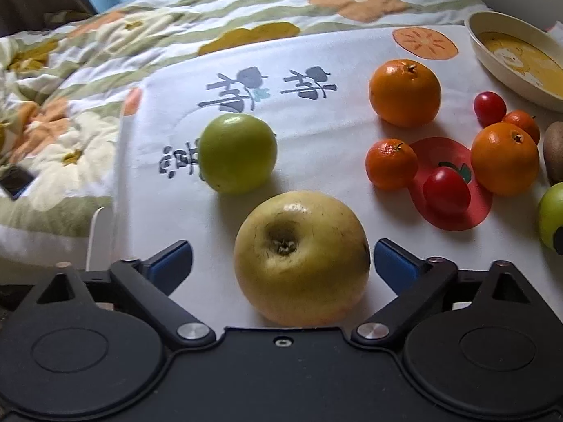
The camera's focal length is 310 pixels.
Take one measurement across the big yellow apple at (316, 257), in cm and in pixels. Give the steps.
Physical size ≈ 6.5 cm
Edge pixels: (234, 261), (370, 255)
Size in pixels = √((370 - 234)² + (261 - 255)²) = 136 px
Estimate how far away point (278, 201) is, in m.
0.15
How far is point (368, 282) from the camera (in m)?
0.17
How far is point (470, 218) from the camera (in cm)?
18.9
